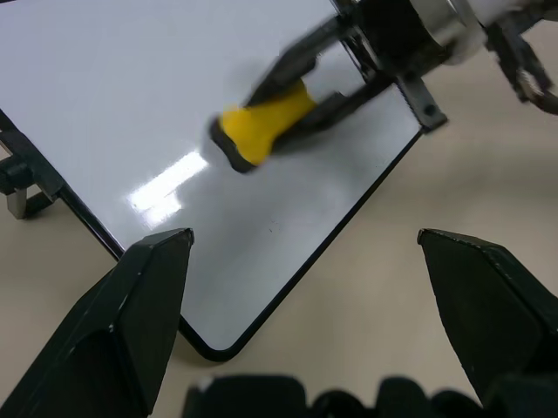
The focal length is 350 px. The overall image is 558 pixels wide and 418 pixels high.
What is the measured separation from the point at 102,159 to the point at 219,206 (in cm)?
6.0

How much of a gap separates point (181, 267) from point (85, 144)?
0.099 meters

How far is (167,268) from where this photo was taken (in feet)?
0.269

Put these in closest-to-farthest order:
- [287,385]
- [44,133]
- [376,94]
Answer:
[287,385], [44,133], [376,94]

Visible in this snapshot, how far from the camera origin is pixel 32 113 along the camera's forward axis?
0.150 metres

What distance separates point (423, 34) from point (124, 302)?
0.551 feet

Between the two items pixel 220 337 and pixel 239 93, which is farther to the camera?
pixel 239 93

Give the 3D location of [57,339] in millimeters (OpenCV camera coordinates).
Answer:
(-37, 22, 58)

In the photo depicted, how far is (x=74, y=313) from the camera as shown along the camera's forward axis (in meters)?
0.062

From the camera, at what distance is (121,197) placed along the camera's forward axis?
15.9 centimetres

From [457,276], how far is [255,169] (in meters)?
0.136

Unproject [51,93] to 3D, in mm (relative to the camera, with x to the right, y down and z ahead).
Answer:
(-104, -54, 156)

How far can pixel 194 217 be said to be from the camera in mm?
174

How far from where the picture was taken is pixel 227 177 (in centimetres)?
19.0

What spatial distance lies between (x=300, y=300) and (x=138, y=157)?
116 millimetres

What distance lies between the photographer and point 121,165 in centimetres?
16.3

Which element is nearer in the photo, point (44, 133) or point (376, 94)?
point (44, 133)

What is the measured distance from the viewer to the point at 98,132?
16.1 centimetres

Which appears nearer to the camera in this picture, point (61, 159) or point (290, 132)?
point (61, 159)

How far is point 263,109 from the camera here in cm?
18.6

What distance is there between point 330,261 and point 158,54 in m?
0.156

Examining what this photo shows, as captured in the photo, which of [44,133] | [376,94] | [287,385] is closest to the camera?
[287,385]

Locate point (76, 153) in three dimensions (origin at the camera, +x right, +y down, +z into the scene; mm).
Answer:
(-91, -26, 154)
